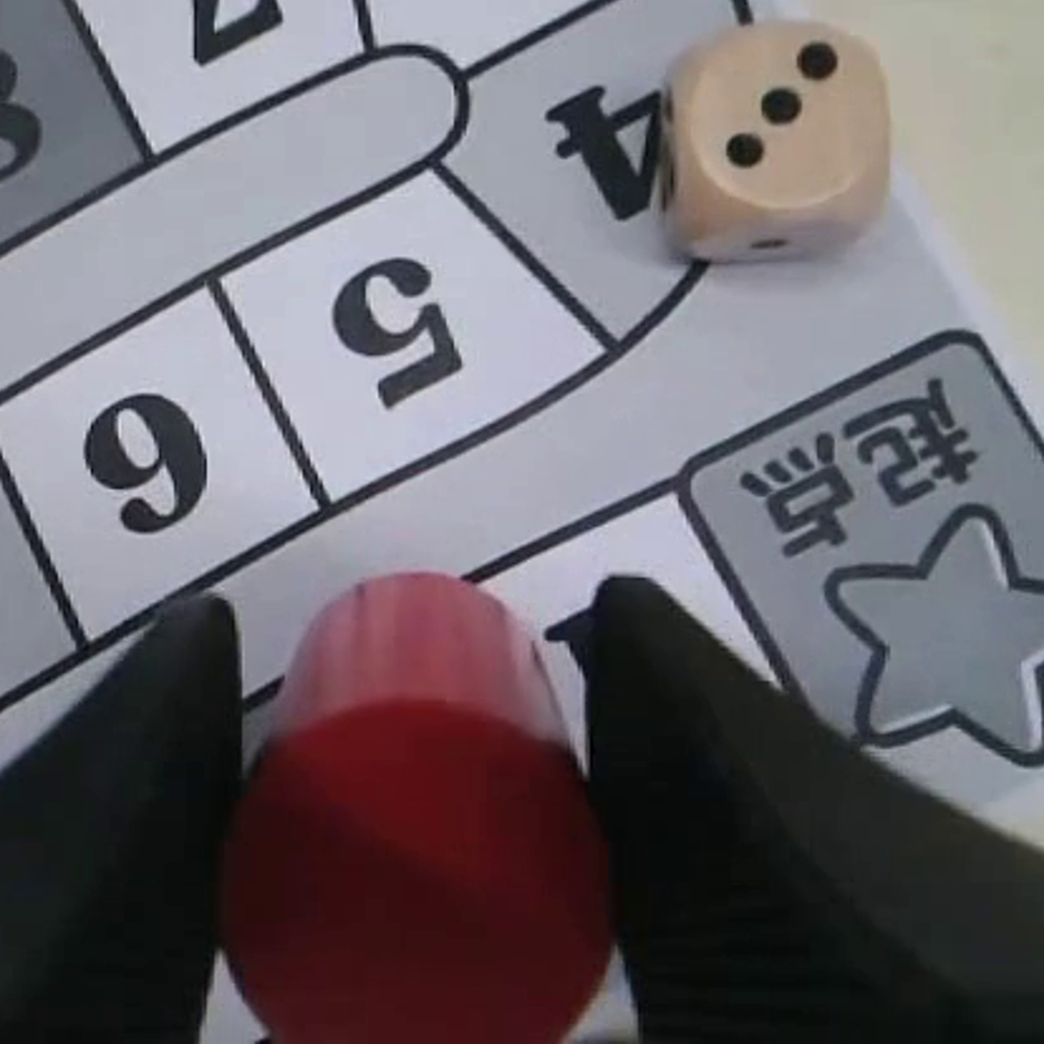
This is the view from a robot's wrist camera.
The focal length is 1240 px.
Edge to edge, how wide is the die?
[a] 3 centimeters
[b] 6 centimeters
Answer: [a]
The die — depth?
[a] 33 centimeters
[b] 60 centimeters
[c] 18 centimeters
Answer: [c]
